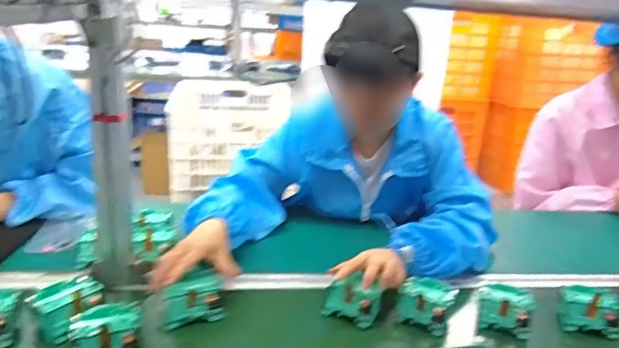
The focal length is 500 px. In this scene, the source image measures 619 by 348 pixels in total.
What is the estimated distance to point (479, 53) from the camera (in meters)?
1.977

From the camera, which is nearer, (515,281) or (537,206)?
(515,281)

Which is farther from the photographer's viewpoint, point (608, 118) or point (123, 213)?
point (608, 118)

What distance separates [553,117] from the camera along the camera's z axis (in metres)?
1.252

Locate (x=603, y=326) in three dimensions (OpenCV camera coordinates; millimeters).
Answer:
(426, 220, 702)

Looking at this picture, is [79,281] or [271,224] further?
[271,224]

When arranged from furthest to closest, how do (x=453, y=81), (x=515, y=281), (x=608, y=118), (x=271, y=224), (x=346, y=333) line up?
(x=453, y=81) → (x=608, y=118) → (x=271, y=224) → (x=515, y=281) → (x=346, y=333)

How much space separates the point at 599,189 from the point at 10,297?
3.886 feet

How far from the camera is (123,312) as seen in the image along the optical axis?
2.128 feet

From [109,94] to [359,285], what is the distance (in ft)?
1.413

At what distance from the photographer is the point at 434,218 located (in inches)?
34.56

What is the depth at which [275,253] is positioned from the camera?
0.935 meters

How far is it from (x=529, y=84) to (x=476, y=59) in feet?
0.936

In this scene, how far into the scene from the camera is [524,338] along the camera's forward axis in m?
0.679

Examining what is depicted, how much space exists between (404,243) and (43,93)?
0.711 metres

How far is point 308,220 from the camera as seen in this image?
1002mm

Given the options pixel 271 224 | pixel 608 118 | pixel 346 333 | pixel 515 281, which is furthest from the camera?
pixel 608 118

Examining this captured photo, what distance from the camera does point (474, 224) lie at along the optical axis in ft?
2.913

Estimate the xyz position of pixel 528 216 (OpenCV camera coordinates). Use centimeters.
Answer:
(53.3, 10.3, 118.7)

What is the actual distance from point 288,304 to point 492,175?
5.638 ft

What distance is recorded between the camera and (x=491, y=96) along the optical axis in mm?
2164

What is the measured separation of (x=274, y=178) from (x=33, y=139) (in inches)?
17.65

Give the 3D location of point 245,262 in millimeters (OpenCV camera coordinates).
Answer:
(-116, 160, 912)
